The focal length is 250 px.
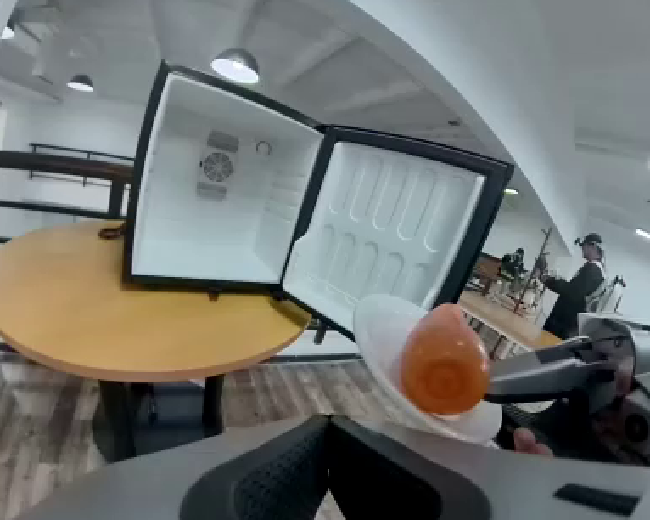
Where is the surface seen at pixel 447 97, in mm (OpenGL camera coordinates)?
(934, 1281, -1747)

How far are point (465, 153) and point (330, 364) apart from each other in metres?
1.70

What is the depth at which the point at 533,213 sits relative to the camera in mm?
3460

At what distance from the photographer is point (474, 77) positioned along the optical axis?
1620mm

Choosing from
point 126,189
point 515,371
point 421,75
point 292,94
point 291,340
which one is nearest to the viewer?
point 515,371

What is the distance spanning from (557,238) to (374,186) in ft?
16.20

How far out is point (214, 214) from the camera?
75.2cm

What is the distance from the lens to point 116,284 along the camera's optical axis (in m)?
0.51

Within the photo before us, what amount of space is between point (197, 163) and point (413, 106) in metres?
3.44

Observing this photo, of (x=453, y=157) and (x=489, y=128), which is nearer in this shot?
(x=453, y=157)

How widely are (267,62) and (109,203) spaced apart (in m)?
3.15

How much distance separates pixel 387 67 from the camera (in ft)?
8.72

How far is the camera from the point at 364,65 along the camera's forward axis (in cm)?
280.2

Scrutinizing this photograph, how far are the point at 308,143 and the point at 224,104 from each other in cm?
23.2

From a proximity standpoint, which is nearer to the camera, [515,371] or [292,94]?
[515,371]

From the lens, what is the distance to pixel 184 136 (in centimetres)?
62.6

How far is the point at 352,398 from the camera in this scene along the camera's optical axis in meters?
1.51

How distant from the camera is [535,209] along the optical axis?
330.1 centimetres

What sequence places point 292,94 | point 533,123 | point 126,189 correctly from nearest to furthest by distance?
point 126,189
point 533,123
point 292,94

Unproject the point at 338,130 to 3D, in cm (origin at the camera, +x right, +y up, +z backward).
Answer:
(3.2, 31.2, -58.9)

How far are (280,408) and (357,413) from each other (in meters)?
0.48

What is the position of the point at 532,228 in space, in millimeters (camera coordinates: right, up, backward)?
(3460, 611, -3643)

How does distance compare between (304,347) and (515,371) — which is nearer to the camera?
(515,371)
